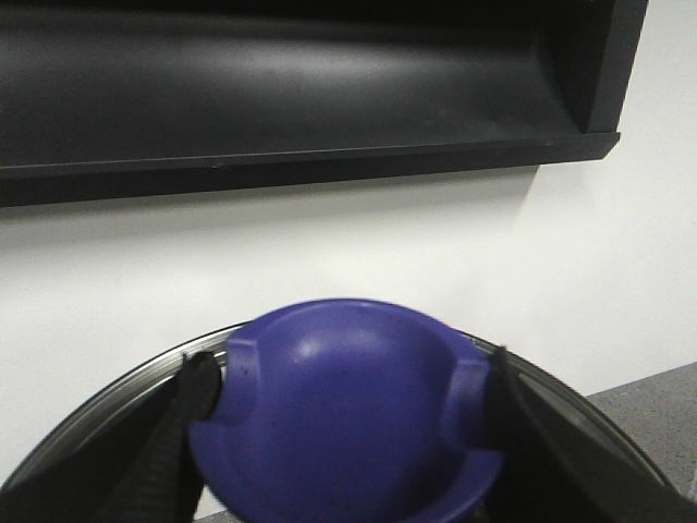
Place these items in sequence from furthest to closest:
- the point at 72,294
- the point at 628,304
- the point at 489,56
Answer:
the point at 628,304
the point at 489,56
the point at 72,294

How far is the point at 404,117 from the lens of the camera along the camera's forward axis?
1.226 feet

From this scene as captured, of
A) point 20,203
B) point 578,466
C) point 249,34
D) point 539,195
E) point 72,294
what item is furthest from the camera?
point 539,195

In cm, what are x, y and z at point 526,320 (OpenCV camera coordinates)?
(18.4, 8.7, 55.7)

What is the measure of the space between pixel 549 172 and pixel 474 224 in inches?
3.62

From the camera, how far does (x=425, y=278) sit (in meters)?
0.486

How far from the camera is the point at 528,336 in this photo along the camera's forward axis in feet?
1.854

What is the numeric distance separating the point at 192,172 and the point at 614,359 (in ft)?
1.819

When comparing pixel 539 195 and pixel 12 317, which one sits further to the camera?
pixel 539 195

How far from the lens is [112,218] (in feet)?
1.171

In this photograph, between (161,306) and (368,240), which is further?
(368,240)

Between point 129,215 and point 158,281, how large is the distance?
53 mm

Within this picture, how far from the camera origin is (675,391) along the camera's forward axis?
0.645 metres

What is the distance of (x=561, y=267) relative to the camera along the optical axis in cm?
55.3

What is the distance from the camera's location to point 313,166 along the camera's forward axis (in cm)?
33.6

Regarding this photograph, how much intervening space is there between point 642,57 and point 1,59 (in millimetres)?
516

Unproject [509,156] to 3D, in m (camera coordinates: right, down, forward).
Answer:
(0.120, -0.061, 0.402)

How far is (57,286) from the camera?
0.354 m

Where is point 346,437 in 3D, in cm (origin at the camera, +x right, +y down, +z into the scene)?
(0.0, 3.7, 10.0)

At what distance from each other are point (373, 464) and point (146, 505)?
4.2cm

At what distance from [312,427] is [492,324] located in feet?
1.527

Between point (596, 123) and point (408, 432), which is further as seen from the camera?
point (596, 123)

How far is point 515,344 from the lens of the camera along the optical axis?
562mm
